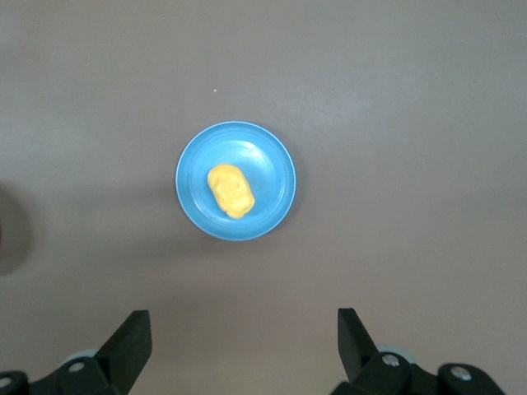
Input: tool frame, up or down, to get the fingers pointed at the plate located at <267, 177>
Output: Move up.
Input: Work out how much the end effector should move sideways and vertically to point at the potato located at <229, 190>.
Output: That's 4.3cm to the left and 3.3cm up.
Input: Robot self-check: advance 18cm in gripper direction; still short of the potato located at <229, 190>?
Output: yes
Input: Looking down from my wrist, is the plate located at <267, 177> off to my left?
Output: no
